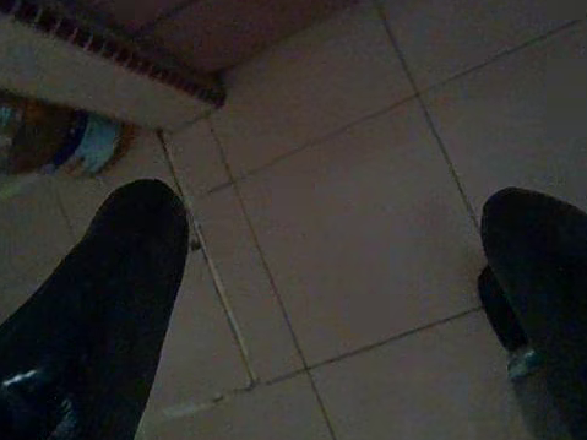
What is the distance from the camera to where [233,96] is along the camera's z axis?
72.0 centimetres

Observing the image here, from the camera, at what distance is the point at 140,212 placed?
3.35 inches

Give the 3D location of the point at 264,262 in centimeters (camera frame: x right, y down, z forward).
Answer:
(-4.1, 6.0, 71.6)

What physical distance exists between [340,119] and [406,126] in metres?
0.09

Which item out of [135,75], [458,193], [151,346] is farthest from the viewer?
[458,193]

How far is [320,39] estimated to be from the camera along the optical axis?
0.67 m

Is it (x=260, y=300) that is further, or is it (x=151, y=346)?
(x=260, y=300)

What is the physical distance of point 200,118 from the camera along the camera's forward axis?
2.392ft

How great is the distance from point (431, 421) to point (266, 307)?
0.27 metres

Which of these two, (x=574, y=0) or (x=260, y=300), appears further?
(x=260, y=300)

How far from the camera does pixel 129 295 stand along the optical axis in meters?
0.07

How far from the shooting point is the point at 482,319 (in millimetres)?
634

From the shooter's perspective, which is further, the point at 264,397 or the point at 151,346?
the point at 264,397

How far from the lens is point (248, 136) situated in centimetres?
71.6

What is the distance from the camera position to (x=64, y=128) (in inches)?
24.51

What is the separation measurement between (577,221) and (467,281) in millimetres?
597

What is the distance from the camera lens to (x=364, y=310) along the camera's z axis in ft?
2.23

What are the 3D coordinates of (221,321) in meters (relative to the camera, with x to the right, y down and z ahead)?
(-0.104, 0.146, 0.736)

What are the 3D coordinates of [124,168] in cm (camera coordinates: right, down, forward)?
(-25.2, -7.7, 75.3)

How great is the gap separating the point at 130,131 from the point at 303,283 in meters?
0.34

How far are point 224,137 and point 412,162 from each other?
271mm

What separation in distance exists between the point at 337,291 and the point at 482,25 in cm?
39.6

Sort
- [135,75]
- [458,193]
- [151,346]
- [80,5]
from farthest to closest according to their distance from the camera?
[458,193] > [135,75] > [80,5] > [151,346]
